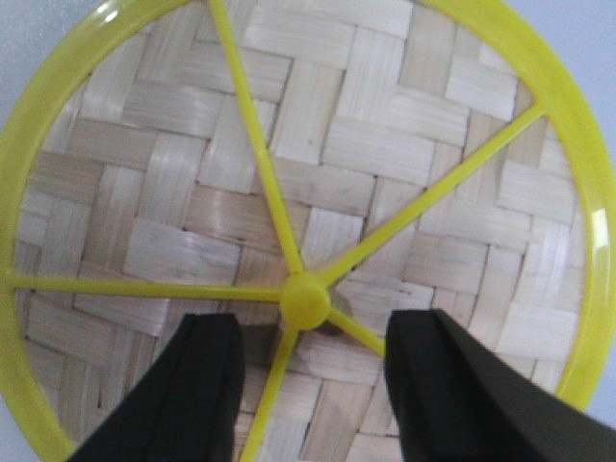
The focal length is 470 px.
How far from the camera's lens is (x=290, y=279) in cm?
13.5

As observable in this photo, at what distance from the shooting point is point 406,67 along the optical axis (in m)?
0.148

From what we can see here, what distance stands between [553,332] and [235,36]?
14.2 centimetres

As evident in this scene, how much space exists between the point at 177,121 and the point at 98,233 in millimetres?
42

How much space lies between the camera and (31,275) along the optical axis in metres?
0.152

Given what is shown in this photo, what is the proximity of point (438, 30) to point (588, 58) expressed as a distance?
0.070 meters

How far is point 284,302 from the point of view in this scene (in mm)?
134

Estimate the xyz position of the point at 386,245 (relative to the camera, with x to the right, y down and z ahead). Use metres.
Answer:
(0.025, 0.008, 0.143)

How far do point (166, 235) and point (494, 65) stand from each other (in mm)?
116

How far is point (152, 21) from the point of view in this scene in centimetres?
14.9

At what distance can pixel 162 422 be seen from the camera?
0.252 ft

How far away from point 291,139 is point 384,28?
0.046m

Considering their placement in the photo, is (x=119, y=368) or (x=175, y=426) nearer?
(x=175, y=426)

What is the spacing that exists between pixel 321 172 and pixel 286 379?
0.209ft

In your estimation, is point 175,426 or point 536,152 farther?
point 536,152

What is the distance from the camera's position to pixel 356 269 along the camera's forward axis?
5.57 inches

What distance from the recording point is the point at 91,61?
15.0 cm

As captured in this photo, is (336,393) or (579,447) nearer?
(579,447)

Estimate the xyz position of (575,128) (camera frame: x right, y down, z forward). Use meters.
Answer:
(0.089, -0.030, 0.158)

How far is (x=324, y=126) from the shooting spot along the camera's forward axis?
143 mm

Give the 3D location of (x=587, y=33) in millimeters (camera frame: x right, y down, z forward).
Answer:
(105, -69, 178)
